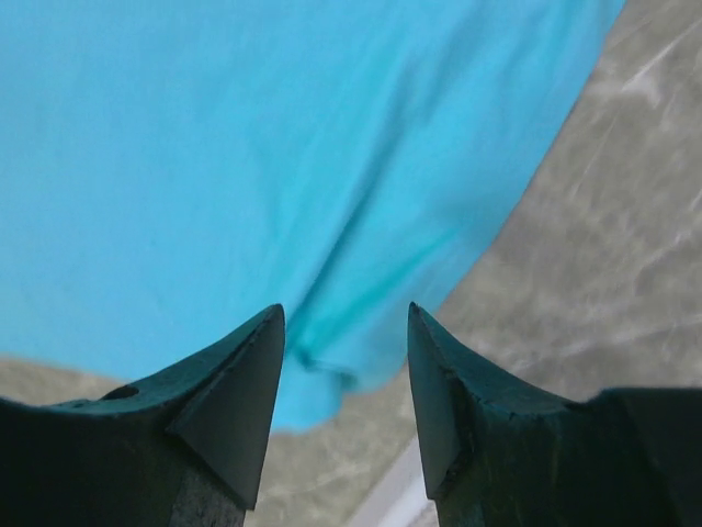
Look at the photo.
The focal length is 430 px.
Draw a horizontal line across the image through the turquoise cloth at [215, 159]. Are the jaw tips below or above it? below
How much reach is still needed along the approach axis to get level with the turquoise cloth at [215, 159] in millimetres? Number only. 138
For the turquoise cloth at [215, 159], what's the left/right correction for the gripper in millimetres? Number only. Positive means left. 86
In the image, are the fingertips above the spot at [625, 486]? yes
